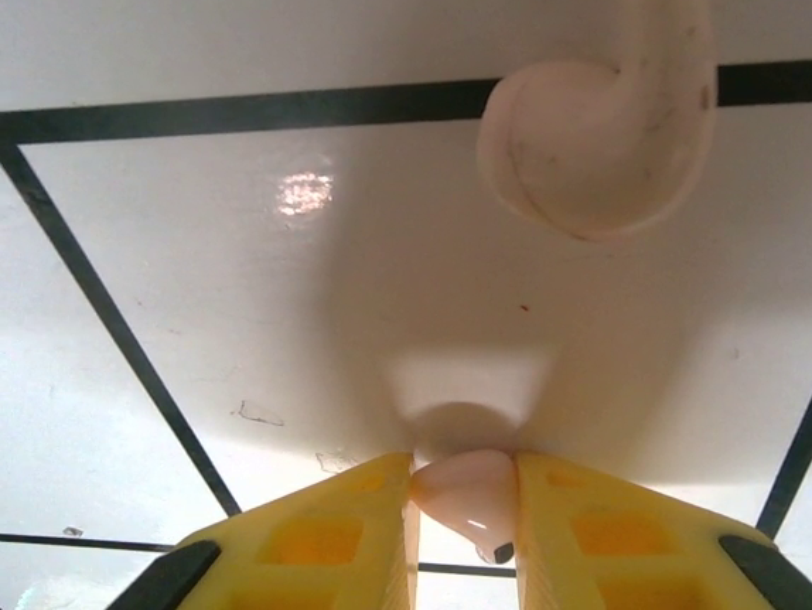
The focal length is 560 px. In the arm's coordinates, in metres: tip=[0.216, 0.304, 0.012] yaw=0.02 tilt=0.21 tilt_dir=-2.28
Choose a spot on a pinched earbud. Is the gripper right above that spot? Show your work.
Pinched earbud: pixel (467, 486)
Spot straight below the gripper: (464, 482)
Offset right in the image ≈ 0.001 m
Offset up in the image ≈ 0.009 m
Image right, in the arm's axes = (cos(yaw), sin(yaw)) = (cos(0.02), sin(0.02)) = (1.000, 0.020)
Image up, in the arm's axes = (-sin(yaw), cos(yaw)) = (-0.020, 1.000)
Move = offset right × image right + offset up × image up = 0.001 × (1.000, 0.020) + 0.009 × (-0.020, 1.000) = (0.001, 0.009) m
Target = tip + move = (0.216, 0.304) + (0.001, 0.009) = (0.217, 0.313) m
Distance to move = √(0.001² + 0.009²) = 0.009 m
Lined up (within 0.02 m)? 0.009 < 0.02, so yes
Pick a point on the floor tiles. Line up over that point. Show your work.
Floor tiles: pixel (283, 286)
Spot straight below the gripper: (464, 482)
Offset right in the image ≈ -0.023 m
Offset up in the image ≈ 0.039 m
Image right, in the arm's axes = (cos(yaw), sin(yaw)) = (cos(0.02), sin(0.02)) = (1.000, 0.020)
Image up, in the arm's axes = (-sin(yaw), cos(yaw)) = (-0.020, 1.000)
Move = offset right × image right + offset up × image up = -0.023 × (1.000, 0.020) + 0.039 × (-0.020, 1.000) = (-0.024, 0.039) m
Target = tip + move = (0.216, 0.304) + (-0.024, 0.039) = (0.192, 0.343) m
Distance to move = √((-0.024)² + 0.039²) = 0.046 m
Lined up before moving (within 0.02 m)? 0.046 ≥ 0.02, so no
